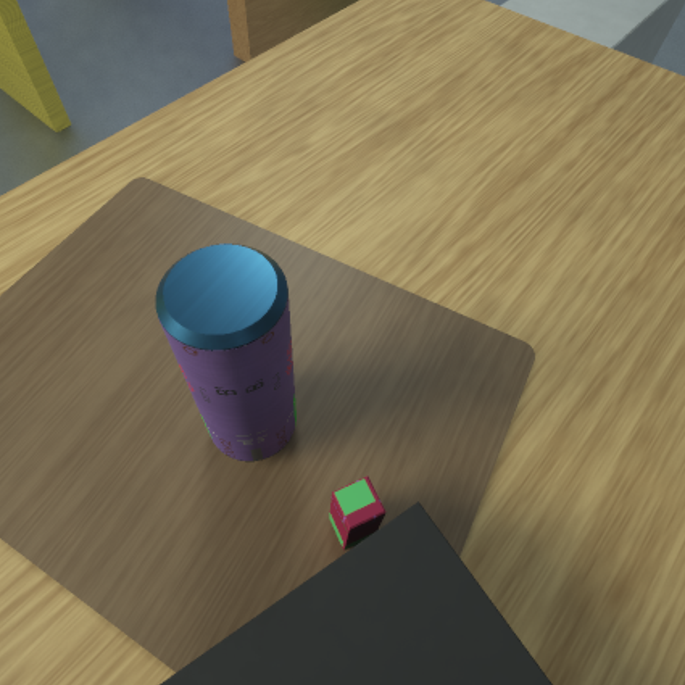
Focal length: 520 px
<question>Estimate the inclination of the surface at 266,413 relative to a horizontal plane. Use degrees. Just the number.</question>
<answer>90</answer>
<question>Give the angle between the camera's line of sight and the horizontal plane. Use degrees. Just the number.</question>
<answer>58</answer>
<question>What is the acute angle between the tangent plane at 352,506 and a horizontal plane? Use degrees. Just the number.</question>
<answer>1</answer>
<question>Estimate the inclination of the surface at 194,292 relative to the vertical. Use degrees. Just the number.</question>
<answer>90</answer>
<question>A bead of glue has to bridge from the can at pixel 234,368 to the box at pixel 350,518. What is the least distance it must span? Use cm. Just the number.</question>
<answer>4.6</answer>
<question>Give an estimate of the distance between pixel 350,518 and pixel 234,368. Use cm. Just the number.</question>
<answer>9.0</answer>
